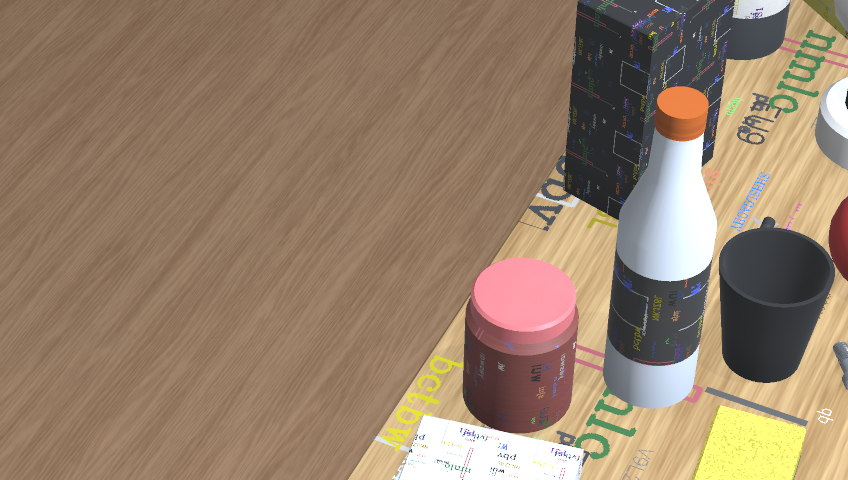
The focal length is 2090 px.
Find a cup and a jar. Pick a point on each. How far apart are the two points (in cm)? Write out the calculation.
Cup: pixel (777, 278), depth ≈ 138.1 cm
Jar: pixel (520, 345), depth ≈ 128.0 cm
Gap in the image plane ≈ 17.9 cm
Depth gap = 138.1 - 128.0 = 10.1 cm
Distance = √(gap in the image plane² + depth gap²) = √(17.9² + 10.1²) = 20.6 cm
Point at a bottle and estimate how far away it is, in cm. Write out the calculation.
Position in the image: (662, 262)
Opposite edges: (616, 241), (712, 252)
Span in pixels = √((712 - 616)² + (252 - 241)²) = 97 px
True span ≈ 5.9 cm
Depth = focal length × true span / span in pixels = 2090 × 5.9 / 97 = 127.1 cm
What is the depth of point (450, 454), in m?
1.290
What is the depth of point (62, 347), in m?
2.491
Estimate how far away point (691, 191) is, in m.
1.246
